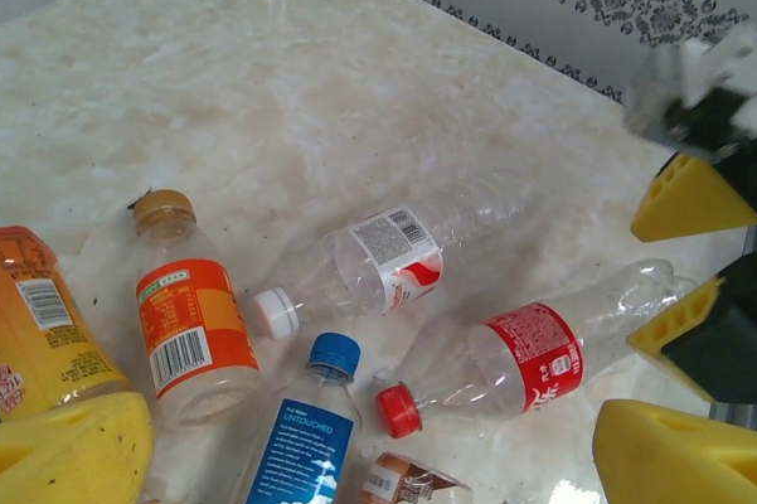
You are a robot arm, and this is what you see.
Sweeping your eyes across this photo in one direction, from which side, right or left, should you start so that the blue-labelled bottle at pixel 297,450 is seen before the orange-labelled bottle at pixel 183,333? right
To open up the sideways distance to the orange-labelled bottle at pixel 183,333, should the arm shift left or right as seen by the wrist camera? right
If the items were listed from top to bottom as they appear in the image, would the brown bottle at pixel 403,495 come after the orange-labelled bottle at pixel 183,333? yes
